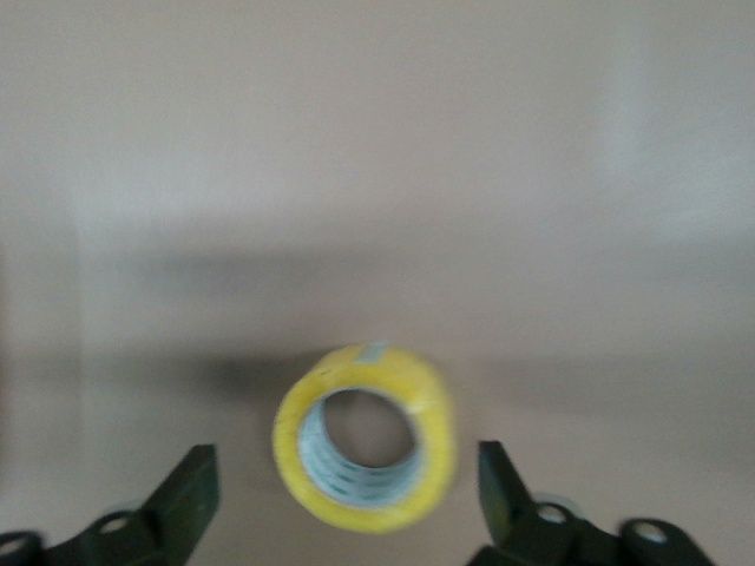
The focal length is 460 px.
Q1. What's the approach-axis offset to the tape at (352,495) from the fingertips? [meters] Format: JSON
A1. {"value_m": 0.118}

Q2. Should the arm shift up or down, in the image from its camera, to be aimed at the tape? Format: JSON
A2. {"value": "down"}

